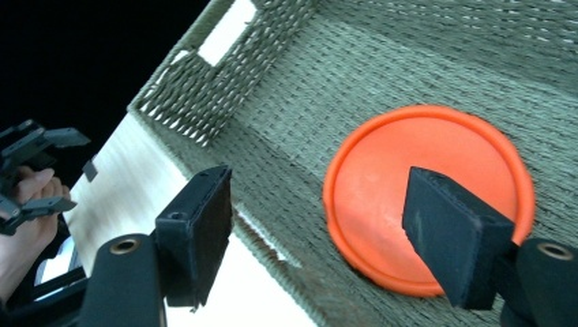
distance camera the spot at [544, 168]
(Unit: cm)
approx. 21.3 cm

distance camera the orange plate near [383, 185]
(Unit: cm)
approx. 24.5 cm

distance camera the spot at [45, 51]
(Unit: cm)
approx. 52.8 cm

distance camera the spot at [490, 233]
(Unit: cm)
approx. 6.6 cm

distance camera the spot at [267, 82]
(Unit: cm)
approx. 37.1 cm

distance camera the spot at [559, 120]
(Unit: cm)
approx. 21.8 cm

